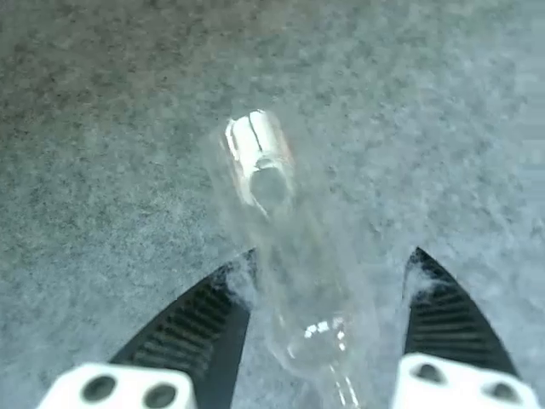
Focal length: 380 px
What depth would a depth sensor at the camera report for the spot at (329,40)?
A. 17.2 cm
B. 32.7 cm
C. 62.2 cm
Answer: A
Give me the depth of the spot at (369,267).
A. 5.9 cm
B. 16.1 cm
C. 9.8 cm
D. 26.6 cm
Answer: B
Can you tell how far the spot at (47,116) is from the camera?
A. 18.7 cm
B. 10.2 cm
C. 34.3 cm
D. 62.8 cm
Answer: A
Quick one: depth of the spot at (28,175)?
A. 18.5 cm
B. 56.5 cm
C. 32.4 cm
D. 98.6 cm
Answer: A
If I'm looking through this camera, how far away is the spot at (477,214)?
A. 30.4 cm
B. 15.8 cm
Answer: B
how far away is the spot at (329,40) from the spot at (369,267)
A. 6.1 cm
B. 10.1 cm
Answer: B
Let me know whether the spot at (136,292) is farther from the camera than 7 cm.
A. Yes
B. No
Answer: A
